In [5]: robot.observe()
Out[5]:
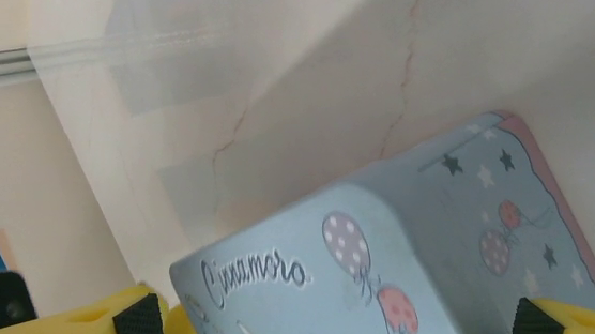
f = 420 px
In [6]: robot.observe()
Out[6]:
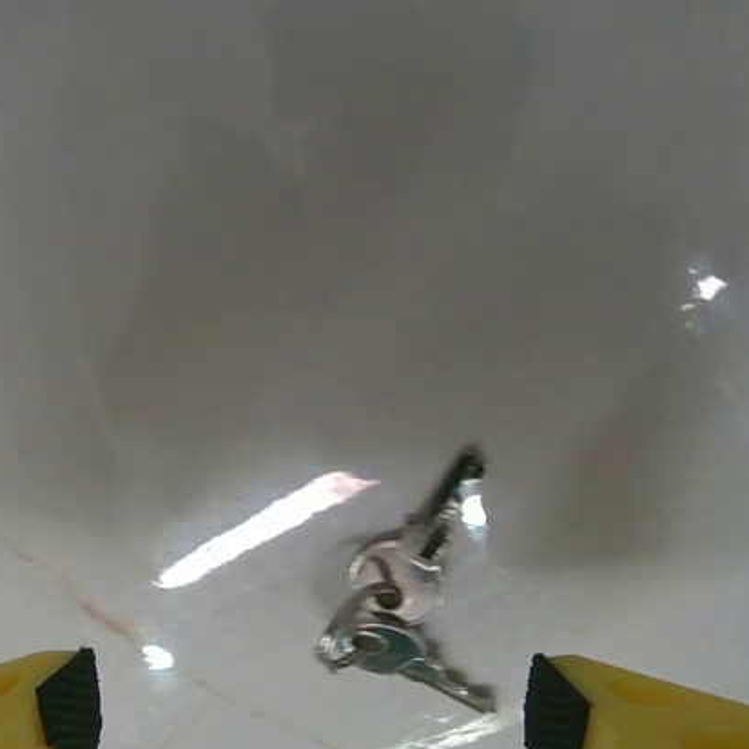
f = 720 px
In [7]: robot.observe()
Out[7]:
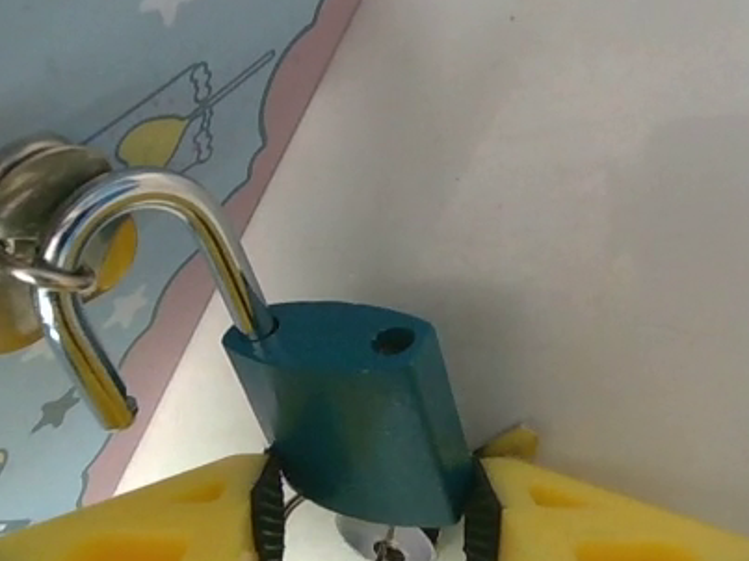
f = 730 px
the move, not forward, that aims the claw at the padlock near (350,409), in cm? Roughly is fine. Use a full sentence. Centering the claw on the padlock near (350,409) means moving it 0 cm left and 2 cm up.
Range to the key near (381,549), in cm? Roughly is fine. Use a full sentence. In camera coordinates, the key near (381,549) has a depth of 10 cm.
